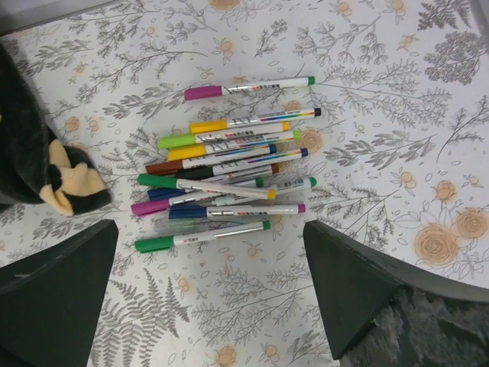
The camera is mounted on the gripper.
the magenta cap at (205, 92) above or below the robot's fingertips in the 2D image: above
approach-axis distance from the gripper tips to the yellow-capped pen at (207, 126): 7.7 in
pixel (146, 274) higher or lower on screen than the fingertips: lower
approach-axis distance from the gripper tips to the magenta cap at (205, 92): 9.1 in
